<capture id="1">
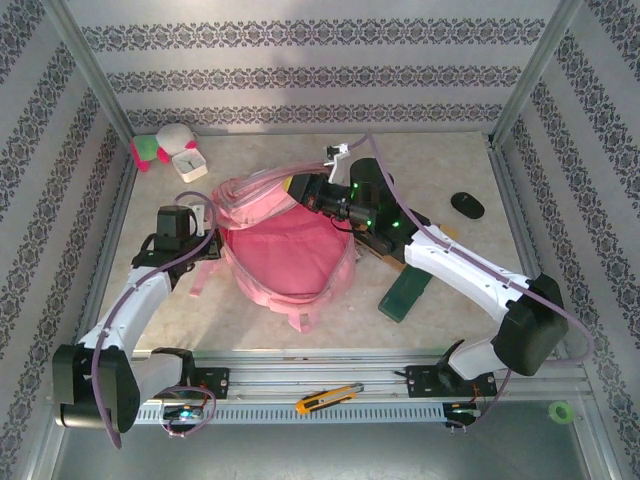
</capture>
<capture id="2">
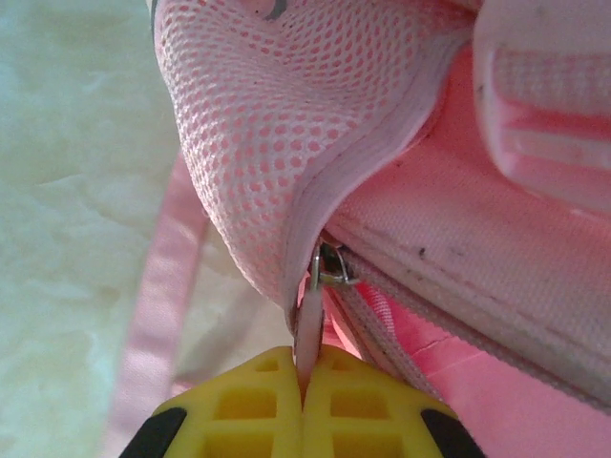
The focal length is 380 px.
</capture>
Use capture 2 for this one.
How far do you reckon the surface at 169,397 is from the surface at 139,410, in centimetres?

1.5

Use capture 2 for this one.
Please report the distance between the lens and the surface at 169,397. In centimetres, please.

18.8

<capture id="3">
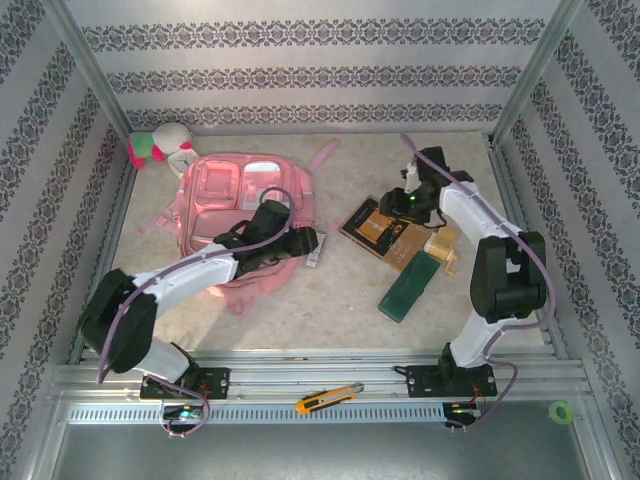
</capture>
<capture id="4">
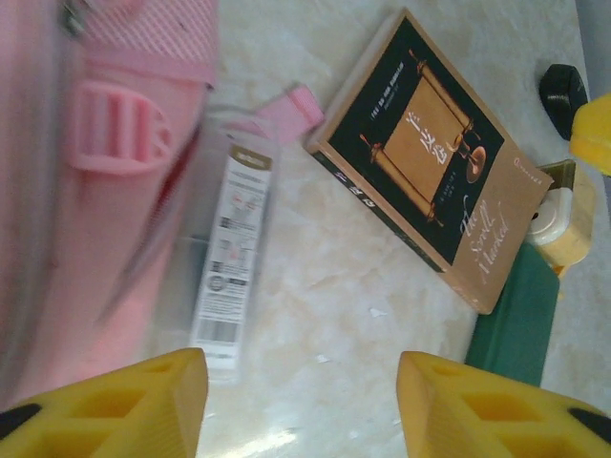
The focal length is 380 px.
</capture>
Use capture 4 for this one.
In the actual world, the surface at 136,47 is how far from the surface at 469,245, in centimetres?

26.3

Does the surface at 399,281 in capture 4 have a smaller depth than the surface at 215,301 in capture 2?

No.

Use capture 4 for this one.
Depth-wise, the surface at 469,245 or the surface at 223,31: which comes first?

surface at 223,31

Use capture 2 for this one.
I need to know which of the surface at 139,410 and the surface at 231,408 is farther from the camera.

surface at 139,410

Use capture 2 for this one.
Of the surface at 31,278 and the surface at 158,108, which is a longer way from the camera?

surface at 158,108

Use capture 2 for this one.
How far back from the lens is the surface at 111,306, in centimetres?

19.1

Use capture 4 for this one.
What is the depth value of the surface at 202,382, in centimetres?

9.1

